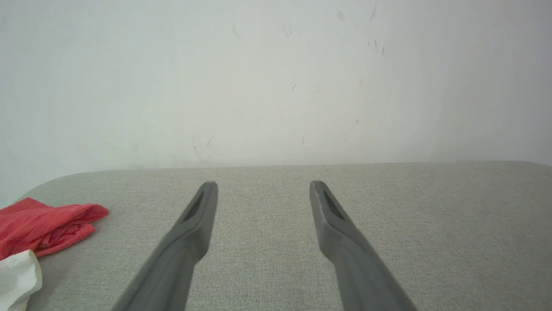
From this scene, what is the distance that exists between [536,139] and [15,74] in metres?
1.269

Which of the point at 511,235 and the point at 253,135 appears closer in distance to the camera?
the point at 511,235

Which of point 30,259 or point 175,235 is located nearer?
point 175,235

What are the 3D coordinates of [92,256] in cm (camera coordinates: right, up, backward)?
(-20.5, -11.3, -25.9)

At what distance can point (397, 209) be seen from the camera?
326mm

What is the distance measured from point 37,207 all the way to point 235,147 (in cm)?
37.0

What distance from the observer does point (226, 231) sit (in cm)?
29.1

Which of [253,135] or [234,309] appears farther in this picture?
[253,135]

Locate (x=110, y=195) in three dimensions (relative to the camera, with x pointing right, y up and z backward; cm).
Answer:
(-26.2, -6.3, -37.0)

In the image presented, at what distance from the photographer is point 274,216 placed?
1.026 ft

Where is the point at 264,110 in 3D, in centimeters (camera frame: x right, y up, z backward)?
(-2.6, 10.1, -54.3)

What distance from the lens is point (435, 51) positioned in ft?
1.621

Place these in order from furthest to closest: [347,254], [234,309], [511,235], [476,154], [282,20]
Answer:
1. [476,154]
2. [282,20]
3. [511,235]
4. [234,309]
5. [347,254]

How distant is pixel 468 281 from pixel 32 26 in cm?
79.4

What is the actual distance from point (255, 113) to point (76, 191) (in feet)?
1.190

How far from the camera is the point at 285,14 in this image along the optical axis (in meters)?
0.450

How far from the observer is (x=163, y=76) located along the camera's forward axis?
495mm

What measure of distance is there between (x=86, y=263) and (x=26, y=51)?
494 mm

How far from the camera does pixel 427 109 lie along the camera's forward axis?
559 mm

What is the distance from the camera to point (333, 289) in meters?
0.225

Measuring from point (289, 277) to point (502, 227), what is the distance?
0.286 metres

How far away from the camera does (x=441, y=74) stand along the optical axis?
1.701 ft

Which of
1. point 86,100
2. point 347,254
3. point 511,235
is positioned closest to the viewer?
point 347,254
